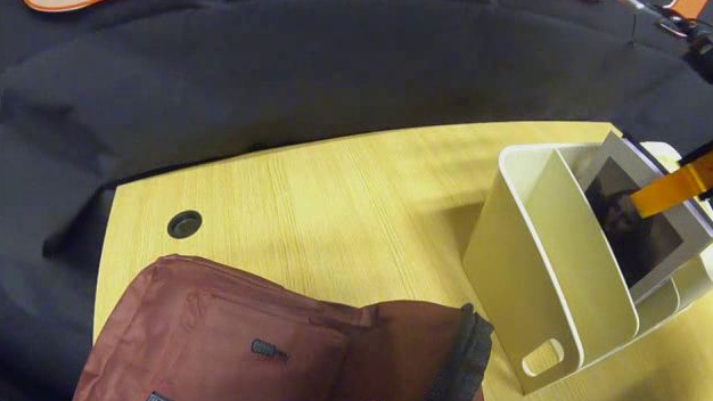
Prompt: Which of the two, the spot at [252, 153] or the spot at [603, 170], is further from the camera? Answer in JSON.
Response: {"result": "spot at [252, 153]"}

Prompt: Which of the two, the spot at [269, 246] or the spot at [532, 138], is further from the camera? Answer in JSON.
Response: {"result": "spot at [532, 138]"}

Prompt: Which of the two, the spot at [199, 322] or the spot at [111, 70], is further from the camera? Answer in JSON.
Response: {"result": "spot at [111, 70]"}

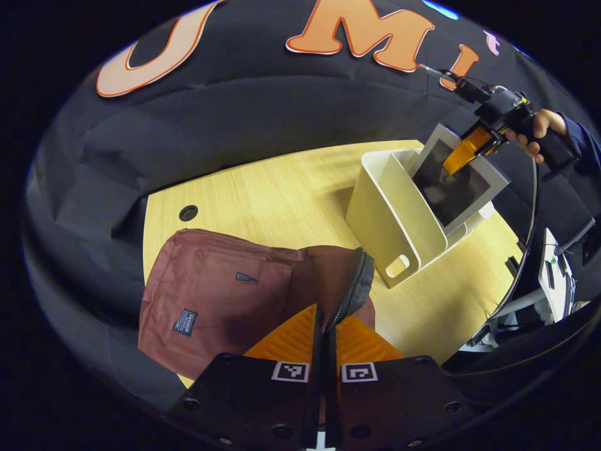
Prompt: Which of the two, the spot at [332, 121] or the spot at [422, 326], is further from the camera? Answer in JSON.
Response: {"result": "spot at [332, 121]"}

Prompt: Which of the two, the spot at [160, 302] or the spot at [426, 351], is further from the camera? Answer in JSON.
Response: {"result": "spot at [426, 351]"}

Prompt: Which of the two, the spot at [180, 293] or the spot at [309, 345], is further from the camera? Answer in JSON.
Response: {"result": "spot at [180, 293]"}

